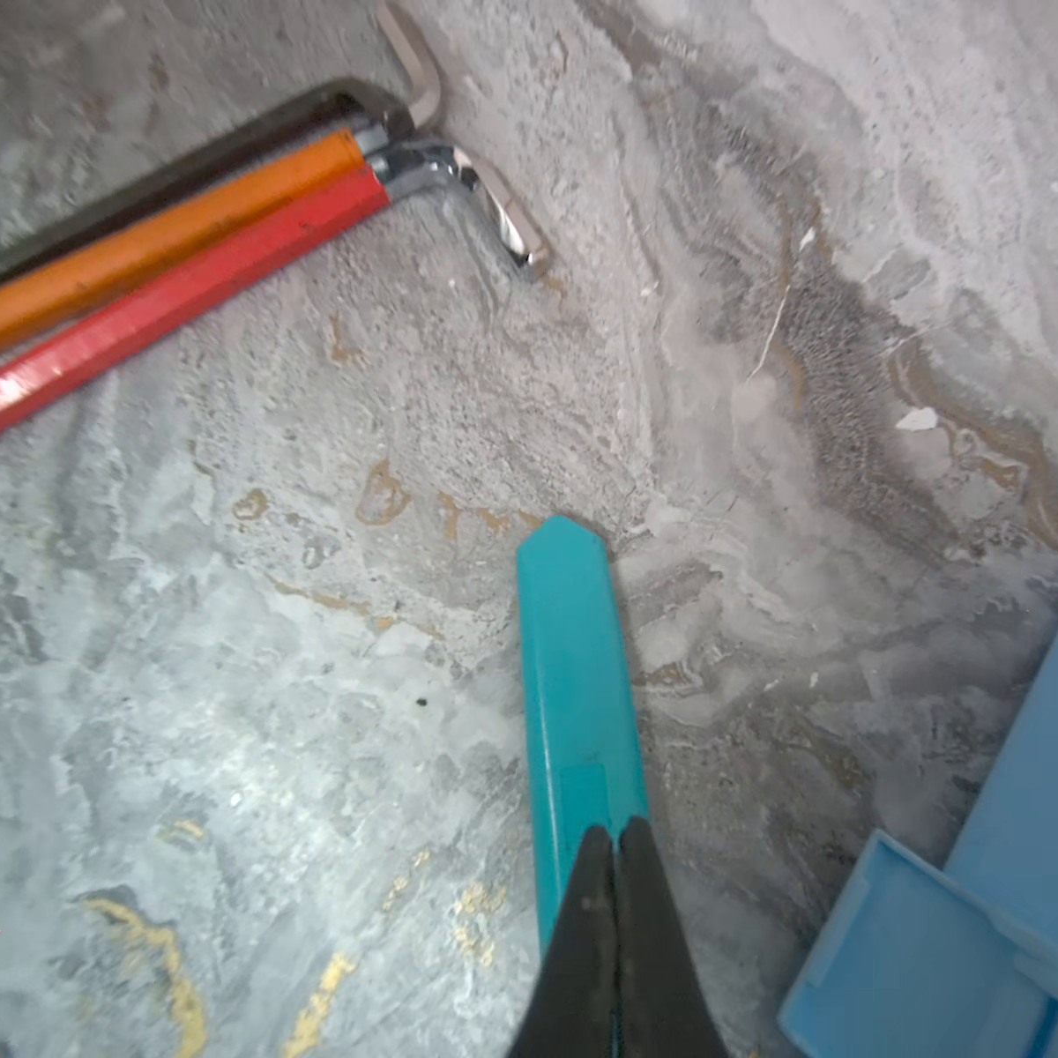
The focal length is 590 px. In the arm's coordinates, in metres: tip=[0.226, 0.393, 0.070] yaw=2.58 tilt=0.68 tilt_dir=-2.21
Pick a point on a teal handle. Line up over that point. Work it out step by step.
Teal handle: pixel (579, 707)
Spot straight below the gripper: (589, 797)
Error right in the image ≈ -0.003 m
Error up in the image ≈ 0.018 m
Image right, in the arm's axes = (cos(yaw), sin(yaw)) = (cos(2.58), sin(2.58)) = (-0.846, 0.533)
Image up, in the arm's axes = (-sin(yaw), cos(yaw)) = (-0.533, -0.846)
Move = error right × image right + error up × image up = -0.003 × (-0.846, 0.533) + 0.018 × (-0.533, -0.846) = (-0.007, -0.017) m
New position = tip + move = (0.226, 0.393) + (-0.007, -0.017) = (0.219, 0.376) m
Distance to move = √((-0.007)² + (-0.017)²) = 0.018 m
Lined up before the move (within 0.02 m)? 0.018 < 0.02, so yes
